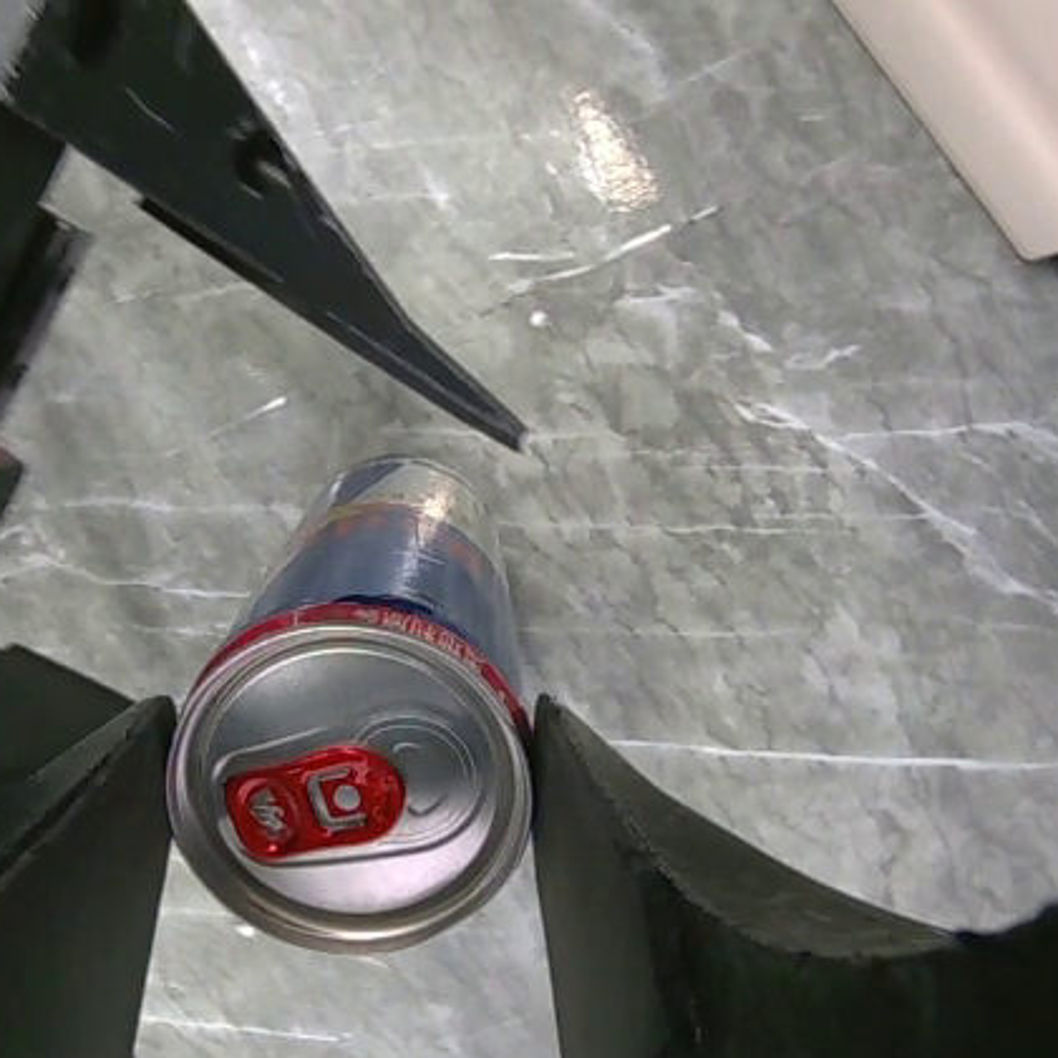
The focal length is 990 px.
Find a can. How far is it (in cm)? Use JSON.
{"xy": [348, 769], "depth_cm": 13.5}
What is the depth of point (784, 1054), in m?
0.051
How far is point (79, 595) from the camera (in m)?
0.354
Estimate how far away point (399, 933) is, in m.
0.142
